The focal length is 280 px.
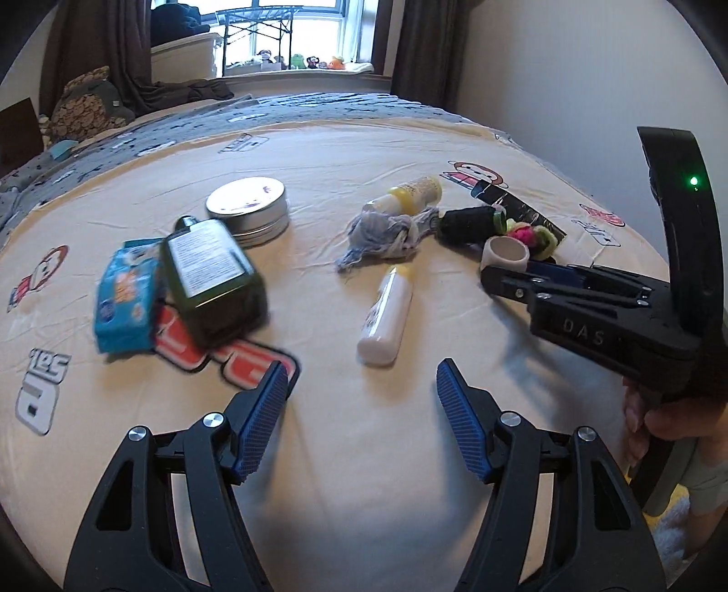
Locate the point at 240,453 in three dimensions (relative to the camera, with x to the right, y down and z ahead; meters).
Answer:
(-0.033, 0.043, 0.060)

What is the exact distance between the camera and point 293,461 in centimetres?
9.6

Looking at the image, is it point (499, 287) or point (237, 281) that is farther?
point (499, 287)

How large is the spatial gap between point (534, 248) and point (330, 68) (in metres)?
2.343

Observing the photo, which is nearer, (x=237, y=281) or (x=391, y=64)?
(x=237, y=281)

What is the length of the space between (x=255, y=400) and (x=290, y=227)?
0.522 feet

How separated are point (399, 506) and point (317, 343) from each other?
89mm

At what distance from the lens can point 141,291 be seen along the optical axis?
4.81 inches

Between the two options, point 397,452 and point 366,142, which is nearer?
point 397,452

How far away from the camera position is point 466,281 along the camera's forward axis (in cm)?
18.4

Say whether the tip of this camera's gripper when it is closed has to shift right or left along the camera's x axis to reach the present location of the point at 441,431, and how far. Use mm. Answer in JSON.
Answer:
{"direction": "right", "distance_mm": 34}

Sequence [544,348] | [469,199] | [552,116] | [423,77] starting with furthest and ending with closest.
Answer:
[423,77] > [552,116] > [469,199] > [544,348]

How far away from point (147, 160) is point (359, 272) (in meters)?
0.470

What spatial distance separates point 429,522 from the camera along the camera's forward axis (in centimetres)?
8.1

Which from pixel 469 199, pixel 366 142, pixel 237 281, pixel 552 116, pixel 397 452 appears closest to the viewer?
pixel 397 452

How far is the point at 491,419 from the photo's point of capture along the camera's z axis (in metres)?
0.072

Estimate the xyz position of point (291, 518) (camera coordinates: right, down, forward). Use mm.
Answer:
(-28, 86, 78)

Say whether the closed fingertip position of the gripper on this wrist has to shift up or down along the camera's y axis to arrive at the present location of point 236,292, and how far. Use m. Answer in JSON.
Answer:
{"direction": "up", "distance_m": 0.035}

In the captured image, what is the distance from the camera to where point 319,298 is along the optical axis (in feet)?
0.535

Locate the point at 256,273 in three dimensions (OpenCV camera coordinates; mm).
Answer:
(-54, -10, 133)

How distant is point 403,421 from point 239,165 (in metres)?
0.344

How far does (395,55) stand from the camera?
1.238 metres

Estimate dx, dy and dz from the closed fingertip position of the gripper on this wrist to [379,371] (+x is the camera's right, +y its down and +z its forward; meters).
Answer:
(0.007, 0.003, 0.001)

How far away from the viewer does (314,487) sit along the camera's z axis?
9.0 centimetres

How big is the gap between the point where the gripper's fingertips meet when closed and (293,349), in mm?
37

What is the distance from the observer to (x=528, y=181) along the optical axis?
37.8 centimetres

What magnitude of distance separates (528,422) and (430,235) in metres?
0.176
